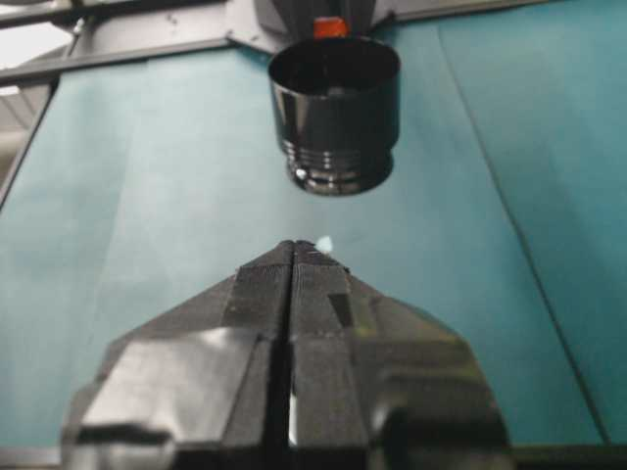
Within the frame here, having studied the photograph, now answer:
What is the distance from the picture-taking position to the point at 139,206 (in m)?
0.56

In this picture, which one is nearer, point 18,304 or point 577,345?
point 577,345

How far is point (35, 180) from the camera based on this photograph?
60.6 cm

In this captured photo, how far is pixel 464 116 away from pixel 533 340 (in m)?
0.27

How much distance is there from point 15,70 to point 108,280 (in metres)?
0.43

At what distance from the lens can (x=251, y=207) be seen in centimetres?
54.1

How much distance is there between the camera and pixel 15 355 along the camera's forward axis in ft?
1.49

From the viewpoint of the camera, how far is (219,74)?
2.341 ft

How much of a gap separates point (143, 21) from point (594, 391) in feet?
2.48

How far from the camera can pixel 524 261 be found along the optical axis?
461 millimetres

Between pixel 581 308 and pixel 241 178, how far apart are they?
0.31 metres

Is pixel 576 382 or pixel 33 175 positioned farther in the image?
pixel 33 175

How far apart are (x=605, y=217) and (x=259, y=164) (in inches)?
12.10

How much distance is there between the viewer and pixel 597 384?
1.259ft

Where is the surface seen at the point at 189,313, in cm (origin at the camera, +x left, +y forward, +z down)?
(1.7, 7.7, 0.6)

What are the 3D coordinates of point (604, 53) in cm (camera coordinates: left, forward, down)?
(-30.0, 65.3, -22.7)

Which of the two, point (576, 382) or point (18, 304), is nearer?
point (576, 382)

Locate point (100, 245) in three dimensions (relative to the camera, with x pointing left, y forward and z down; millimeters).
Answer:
(195, 529, -16)

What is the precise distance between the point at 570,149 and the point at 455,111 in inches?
4.72

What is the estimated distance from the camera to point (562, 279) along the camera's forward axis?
44.5 cm

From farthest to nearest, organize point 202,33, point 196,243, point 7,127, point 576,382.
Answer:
point 202,33
point 7,127
point 196,243
point 576,382

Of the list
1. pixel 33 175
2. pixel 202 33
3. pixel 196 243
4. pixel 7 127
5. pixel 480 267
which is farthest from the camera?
pixel 202 33

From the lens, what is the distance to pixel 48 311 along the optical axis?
0.48 metres
